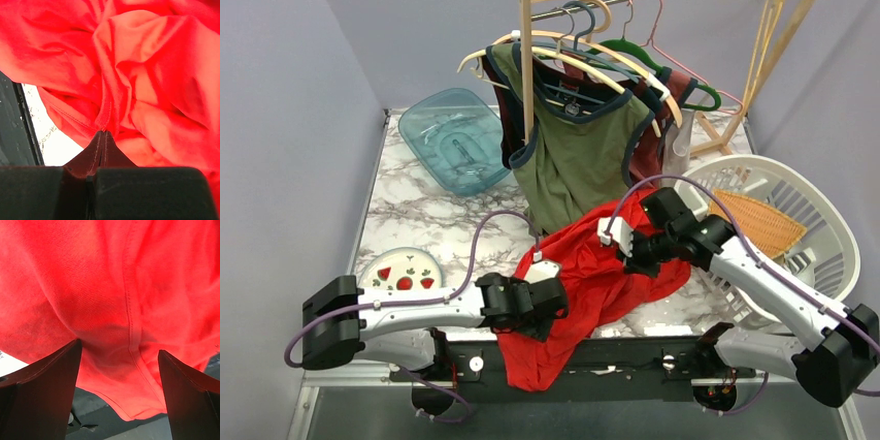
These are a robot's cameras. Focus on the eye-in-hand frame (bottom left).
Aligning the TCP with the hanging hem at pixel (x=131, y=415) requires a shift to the right.
